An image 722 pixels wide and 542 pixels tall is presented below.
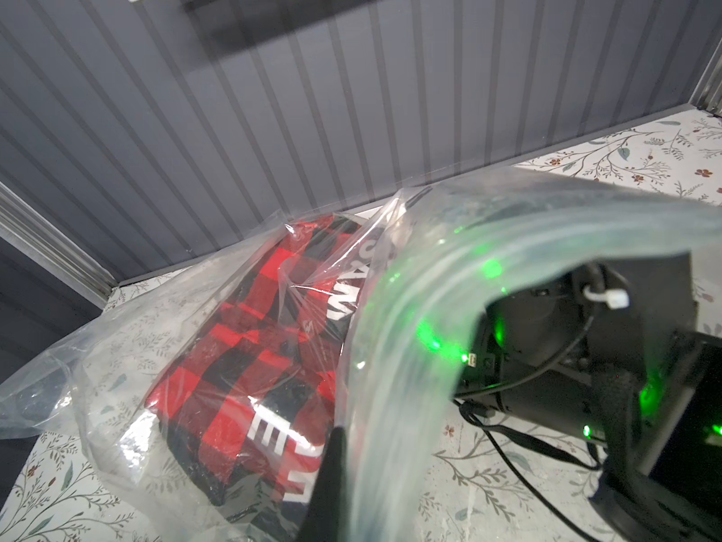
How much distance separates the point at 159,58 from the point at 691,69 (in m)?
0.817

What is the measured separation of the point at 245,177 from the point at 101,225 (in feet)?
0.924

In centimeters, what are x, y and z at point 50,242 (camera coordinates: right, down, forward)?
(-55.1, -4.7, 51.0)

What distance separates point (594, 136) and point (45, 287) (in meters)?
0.992

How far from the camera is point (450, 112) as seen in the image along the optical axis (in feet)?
1.626

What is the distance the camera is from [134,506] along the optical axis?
321mm

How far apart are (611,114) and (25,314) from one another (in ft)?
3.429

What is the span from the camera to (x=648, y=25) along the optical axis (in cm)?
46.3

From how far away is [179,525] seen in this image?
0.307 metres

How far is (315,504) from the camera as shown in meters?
0.065

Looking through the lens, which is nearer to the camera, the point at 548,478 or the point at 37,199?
the point at 548,478

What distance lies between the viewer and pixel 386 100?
1.528 feet

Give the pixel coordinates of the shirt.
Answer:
(250, 356)

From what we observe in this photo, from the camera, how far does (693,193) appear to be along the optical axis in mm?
424

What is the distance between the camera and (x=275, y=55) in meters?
0.404

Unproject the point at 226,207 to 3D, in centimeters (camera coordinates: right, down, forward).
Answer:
(-24.7, -10.8, 54.2)

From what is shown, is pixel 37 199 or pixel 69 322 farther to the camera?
pixel 69 322

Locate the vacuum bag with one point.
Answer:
[109, 375]

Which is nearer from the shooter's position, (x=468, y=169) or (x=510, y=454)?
(x=510, y=454)
